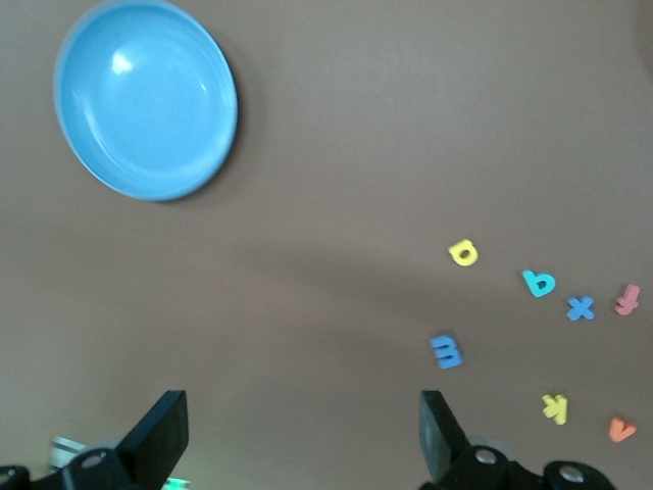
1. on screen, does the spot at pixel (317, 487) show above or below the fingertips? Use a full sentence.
In the shot, the spot at pixel (317, 487) is below the fingertips.
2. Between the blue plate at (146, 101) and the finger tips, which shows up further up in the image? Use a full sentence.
The blue plate at (146, 101) is further up in the image.
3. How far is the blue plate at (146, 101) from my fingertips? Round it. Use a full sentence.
The distance from the fingertips to the blue plate at (146, 101) is 15 in.
